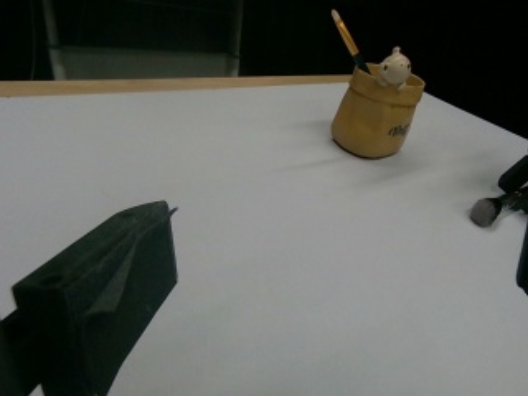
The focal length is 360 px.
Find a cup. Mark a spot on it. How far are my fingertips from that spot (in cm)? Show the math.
Where the fingertips would meet: at (341, 222), depth ≈ 11.4 cm
Cup: at (373, 116), depth ≈ 34.2 cm
Forward = object depth - fingertip depth = 34.2 - 11.4 = 22.8 cm
Right of the fingertips ≈ 5.0 cm
Down from the fingertips ≈ -8.6 cm
Straight-line distance = √(forward² + right² + down²) = √(22.8² + 5.0² + (-8.6)²) = 24.9 cm
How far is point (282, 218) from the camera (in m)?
0.258
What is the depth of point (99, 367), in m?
0.060
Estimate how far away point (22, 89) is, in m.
0.384
